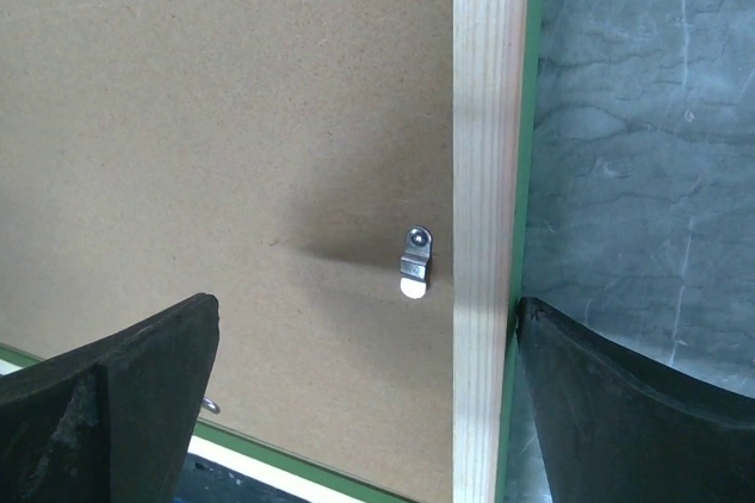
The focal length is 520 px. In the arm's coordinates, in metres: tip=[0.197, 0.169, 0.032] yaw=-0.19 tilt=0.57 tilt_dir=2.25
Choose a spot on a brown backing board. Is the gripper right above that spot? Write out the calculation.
Brown backing board: pixel (166, 118)
Spot straight below the gripper: (388, 279)
Offset right in the image ≈ -0.079 m
Offset up in the image ≈ 0.043 m
Image right, in the arm's axes = (cos(yaw), sin(yaw)) = (cos(-0.19), sin(-0.19)) = (0.982, -0.189)
Image up, in the arm's axes = (-sin(yaw), cos(yaw)) = (0.189, 0.982)
Move = offset right × image right + offset up × image up = -0.079 × (0.982, -0.189) + 0.043 × (0.189, 0.982) = (-0.069, 0.057) m
Goal = tip + move = (0.197, 0.169) + (-0.069, 0.057) = (0.128, 0.226) m
Distance to move = √((-0.069)² + 0.057²) = 0.089 m
Lined up (within 0.02 m)? 0.089 ≥ 0.02, so no
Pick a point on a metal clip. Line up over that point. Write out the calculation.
Metal clip: pixel (415, 258)
Spot straight below the gripper: (388, 279)
Offset right in the image ≈ 0.008 m
Offset up in the image ≈ 0.011 m
Image right, in the arm's axes = (cos(yaw), sin(yaw)) = (cos(-0.19), sin(-0.19)) = (0.982, -0.189)
Image up, in the arm's axes = (-sin(yaw), cos(yaw)) = (0.189, 0.982)
Move = offset right × image right + offset up × image up = 0.008 × (0.982, -0.189) + 0.011 × (0.189, 0.982) = (0.010, 0.009) m
Goal = tip + move = (0.197, 0.169) + (0.010, 0.009) = (0.207, 0.178) m
Distance to move = √(0.010² + 0.009²) = 0.013 m
Lined up before moving (within 0.02 m)? 0.013 < 0.02, so yes
